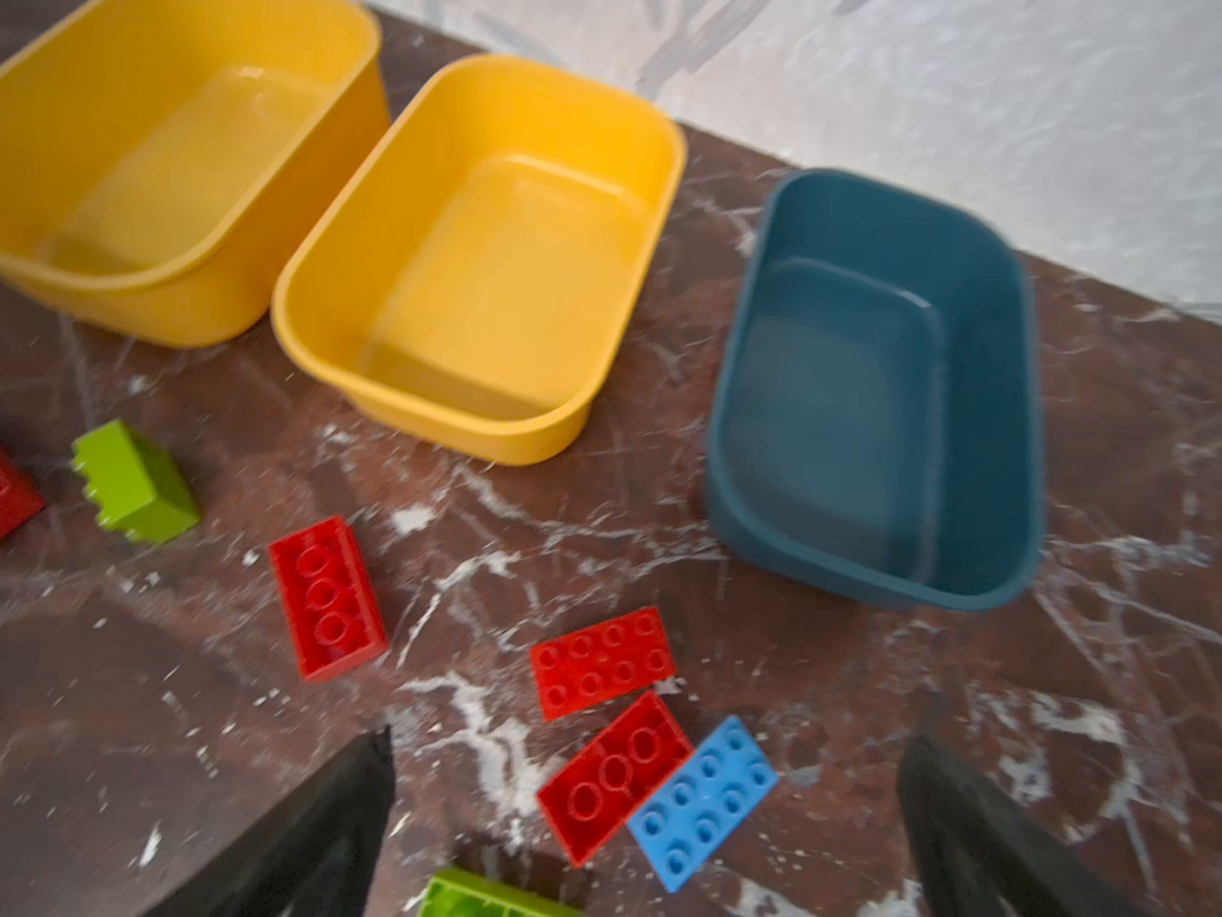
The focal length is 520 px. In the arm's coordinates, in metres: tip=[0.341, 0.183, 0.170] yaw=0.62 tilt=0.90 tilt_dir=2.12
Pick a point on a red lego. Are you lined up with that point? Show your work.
Red lego: pixel (589, 800)
Going straight down, the gripper lands at: (603, 732)
Offset right in the image: about -0.006 m
Offset up in the image: about -0.025 m
Image right, in the arm's axes = (cos(yaw), sin(yaw)) = (cos(0.62), sin(0.62)) = (0.814, 0.581)
Image up, in the arm's axes = (-sin(yaw), cos(yaw)) = (-0.581, 0.814)
Move = offset right * image right + offset up * image up = -0.006 * (0.814, 0.581) + (-0.025) * (-0.581, 0.814) = (0.010, -0.024) m
Goal = tip + move = (0.341, 0.183) + (0.010, -0.024) = (0.351, 0.159) m
Distance to move = sqrt(0.010^2 + (-0.024)^2) = 0.026 m
Lined up (within 0.02 m)? 0.026 >= 0.02, so no
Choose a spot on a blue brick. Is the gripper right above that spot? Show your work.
Blue brick: pixel (722, 781)
Going straight down, the gripper lands at: (603, 732)
Offset right in the image: about 0.053 m
Offset up in the image: about -0.019 m
Image right, in the arm's axes = (cos(yaw), sin(yaw)) = (cos(0.62), sin(0.62)) = (0.814, 0.581)
Image up, in the arm's axes = (-sin(yaw), cos(yaw)) = (-0.581, 0.814)
Move = offset right * image right + offset up * image up = 0.053 * (0.814, 0.581) + (-0.019) * (-0.581, 0.814) = (0.054, 0.015) m
Goal = tip + move = (0.341, 0.183) + (0.054, 0.015) = (0.395, 0.198) m
Distance to move = sqrt(0.054^2 + 0.015^2) = 0.056 m
Lined up (within 0.02 m)? 0.056 >= 0.02, so no
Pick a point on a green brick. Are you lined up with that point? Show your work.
Green brick: pixel (136, 488)
Going straight down, the gripper lands at: (603, 732)
Offset right in the image: about -0.217 m
Offset up in the image: about 0.097 m
Image right, in the arm's axes = (cos(yaw), sin(yaw)) = (cos(0.62), sin(0.62)) = (0.814, 0.581)
Image up, in the arm's axes = (-sin(yaw), cos(yaw)) = (-0.581, 0.814)
Move = offset right * image right + offset up * image up = -0.217 * (0.814, 0.581) + 0.097 * (-0.581, 0.814) = (-0.233, -0.047) m
Goal = tip + move = (0.341, 0.183) + (-0.233, -0.047) = (0.108, 0.136) m
Distance to move = sqrt((-0.233)^2 + (-0.047)^2) = 0.238 m
Lined up (within 0.02 m)? 0.238 >= 0.02, so no
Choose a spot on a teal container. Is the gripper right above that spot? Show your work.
Teal container: pixel (874, 479)
Going straight down, the gripper lands at: (603, 732)
Offset right in the image: about 0.163 m
Offset up in the image: about 0.127 m
Image right, in the arm's axes = (cos(yaw), sin(yaw)) = (cos(0.62), sin(0.62)) = (0.814, 0.581)
Image up, in the arm's axes = (-sin(yaw), cos(yaw)) = (-0.581, 0.814)
Move = offset right * image right + offset up * image up = 0.163 * (0.814, 0.581) + 0.127 * (-0.581, 0.814) = (0.059, 0.198) m
Goal = tip + move = (0.341, 0.183) + (0.059, 0.198) = (0.400, 0.381) m
Distance to move = sqrt(0.059^2 + 0.198^2) = 0.207 m
Lined up (within 0.02 m)? 0.207 >= 0.02, so no
